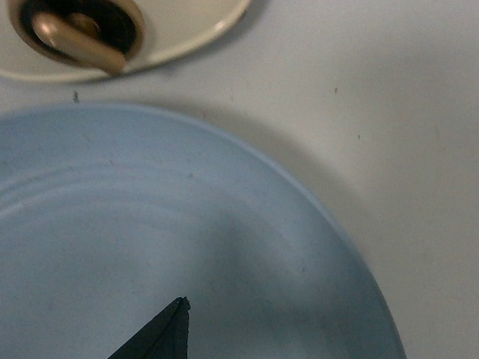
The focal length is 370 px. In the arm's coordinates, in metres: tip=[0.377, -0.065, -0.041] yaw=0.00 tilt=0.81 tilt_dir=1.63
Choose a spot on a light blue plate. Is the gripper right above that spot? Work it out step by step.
Light blue plate: at (134, 208)
Spot straight below the gripper: (321, 304)
Gap right in the picture ≈ -0.073 m
Gap up in the picture ≈ 0.036 m
Picture right, in the arm's axes = (cos(yaw), sin(yaw)) = (cos(0.00), sin(0.00)) = (1.000, 0.000)
Picture up, in the arm's axes = (-sin(yaw), cos(yaw)) = (0.000, 1.000)
Move = gap right × picture right + gap up × picture up = -0.073 × (1.000, 0.000) + 0.036 × (0.000, 1.000) = (-0.073, 0.036) m
Goal = tip + move = (0.377, -0.065) + (-0.073, 0.036) = (0.304, -0.029) m
Distance to move = √((-0.073)² + 0.036²) = 0.081 m
Lined up (within 0.02 m)? 0.081 ≥ 0.02, so no
